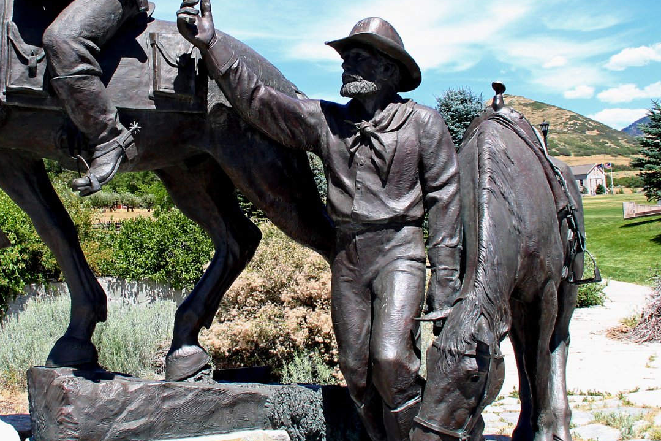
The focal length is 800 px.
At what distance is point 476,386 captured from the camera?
339cm

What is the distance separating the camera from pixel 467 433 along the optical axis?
11.3 feet

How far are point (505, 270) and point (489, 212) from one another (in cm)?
26

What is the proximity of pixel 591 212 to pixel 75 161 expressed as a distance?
35629mm

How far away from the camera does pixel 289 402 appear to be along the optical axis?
4.09m

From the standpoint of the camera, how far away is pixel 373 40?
3655mm

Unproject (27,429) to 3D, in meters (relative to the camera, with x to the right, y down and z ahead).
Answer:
(-1.67, 1.15, 4.36)

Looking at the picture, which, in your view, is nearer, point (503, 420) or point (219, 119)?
point (219, 119)

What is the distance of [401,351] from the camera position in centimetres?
350

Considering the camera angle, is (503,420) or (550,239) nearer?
(550,239)

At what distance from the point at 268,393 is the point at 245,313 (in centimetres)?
402

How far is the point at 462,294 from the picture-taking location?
3.49 m

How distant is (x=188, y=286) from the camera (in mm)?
10748

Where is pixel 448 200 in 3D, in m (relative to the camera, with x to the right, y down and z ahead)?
(0.52, -0.09, 3.67)

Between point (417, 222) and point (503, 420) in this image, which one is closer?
point (417, 222)

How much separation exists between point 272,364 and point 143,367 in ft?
4.57

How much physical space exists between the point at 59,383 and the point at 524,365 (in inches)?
90.2

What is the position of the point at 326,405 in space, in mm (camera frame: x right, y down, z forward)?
(-30, 907, 4079)

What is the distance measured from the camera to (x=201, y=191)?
431 centimetres

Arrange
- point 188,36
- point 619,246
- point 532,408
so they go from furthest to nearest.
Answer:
point 619,246, point 532,408, point 188,36

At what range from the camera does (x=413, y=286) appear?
3636mm

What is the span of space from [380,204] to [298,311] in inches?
171

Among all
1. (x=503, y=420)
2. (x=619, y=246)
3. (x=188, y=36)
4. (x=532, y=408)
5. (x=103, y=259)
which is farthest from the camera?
(x=619, y=246)
